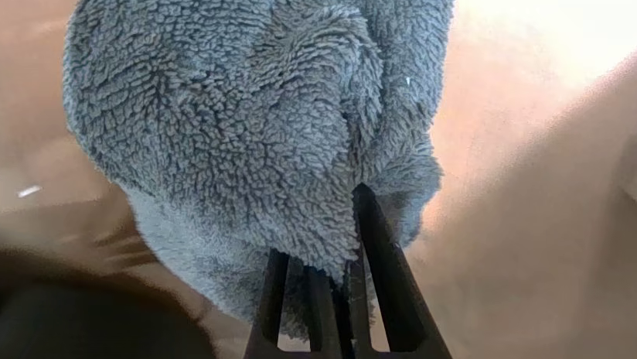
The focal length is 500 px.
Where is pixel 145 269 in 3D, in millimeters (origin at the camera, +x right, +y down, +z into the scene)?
(-191, 97, 525)

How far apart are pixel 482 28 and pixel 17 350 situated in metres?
0.475

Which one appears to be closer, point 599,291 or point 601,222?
point 601,222

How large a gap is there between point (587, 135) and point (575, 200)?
0.088m

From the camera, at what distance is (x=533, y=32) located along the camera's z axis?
0.447 m

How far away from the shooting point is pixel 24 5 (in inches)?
14.01

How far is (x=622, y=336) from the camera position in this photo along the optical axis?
2.536ft

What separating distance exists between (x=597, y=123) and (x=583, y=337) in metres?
0.402

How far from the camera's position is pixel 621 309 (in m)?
0.735

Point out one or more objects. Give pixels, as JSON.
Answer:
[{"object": "small dark grey-blue fuzzy cloth", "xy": [256, 111]}]

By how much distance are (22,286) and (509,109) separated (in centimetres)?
53.2

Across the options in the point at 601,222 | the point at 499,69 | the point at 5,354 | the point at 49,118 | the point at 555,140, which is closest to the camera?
the point at 5,354

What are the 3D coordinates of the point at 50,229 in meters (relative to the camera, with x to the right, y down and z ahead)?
(-0.268, 0.049, 0.473)

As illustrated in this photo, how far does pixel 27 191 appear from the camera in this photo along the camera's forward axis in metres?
0.444

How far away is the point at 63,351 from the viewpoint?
406mm

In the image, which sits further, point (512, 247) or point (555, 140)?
point (512, 247)

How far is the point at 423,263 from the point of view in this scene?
60.4 centimetres

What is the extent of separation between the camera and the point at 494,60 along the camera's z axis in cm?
45.6
